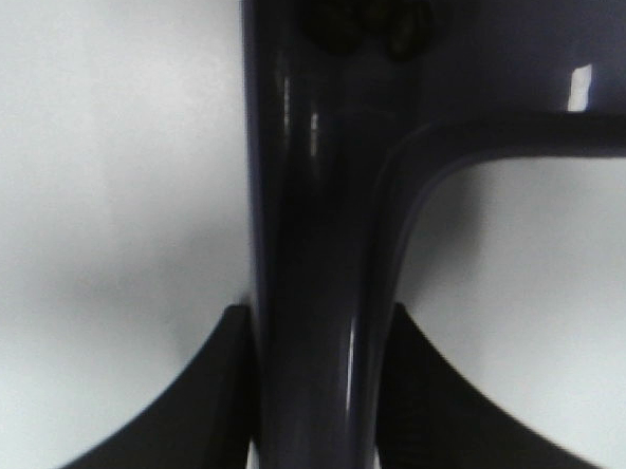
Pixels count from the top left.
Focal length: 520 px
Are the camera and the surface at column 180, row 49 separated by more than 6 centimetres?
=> Yes.
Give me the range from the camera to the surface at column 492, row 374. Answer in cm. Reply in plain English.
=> About 13.7 centimetres from the camera.
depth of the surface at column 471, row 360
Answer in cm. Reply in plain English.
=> Depth: 13.5 centimetres.
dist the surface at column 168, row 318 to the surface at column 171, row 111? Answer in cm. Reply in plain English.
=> Approximately 4.9 centimetres.
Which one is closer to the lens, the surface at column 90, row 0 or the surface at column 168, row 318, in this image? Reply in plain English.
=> The surface at column 90, row 0 is the nearer one.
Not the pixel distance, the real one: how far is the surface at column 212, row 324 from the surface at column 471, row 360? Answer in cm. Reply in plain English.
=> Close to 6.5 centimetres.
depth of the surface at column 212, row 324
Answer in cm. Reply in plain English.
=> That's 12.5 centimetres.
